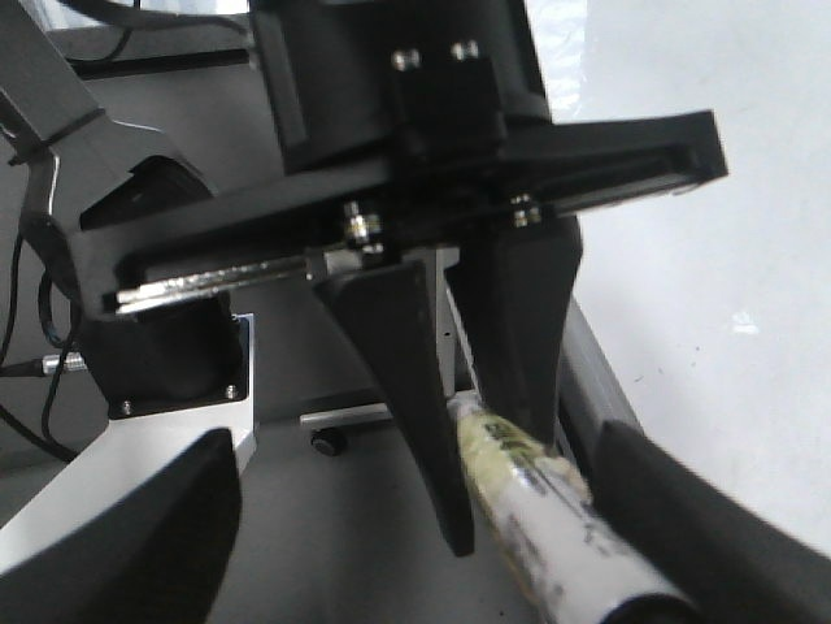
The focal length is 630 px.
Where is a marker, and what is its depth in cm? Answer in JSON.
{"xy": [545, 519], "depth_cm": 10.2}
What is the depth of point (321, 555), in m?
1.150
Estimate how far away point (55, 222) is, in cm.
33.0
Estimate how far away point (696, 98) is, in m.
0.367
